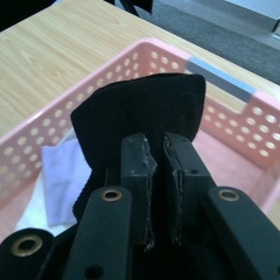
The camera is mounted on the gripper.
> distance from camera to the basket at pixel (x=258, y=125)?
27.1 cm.
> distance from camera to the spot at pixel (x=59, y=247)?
5.9 cm.
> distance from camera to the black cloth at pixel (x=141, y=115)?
11.4 cm.
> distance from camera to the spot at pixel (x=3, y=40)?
43.0 cm.
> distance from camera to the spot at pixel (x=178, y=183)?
7.9 cm.
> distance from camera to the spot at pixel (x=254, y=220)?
6.1 cm.
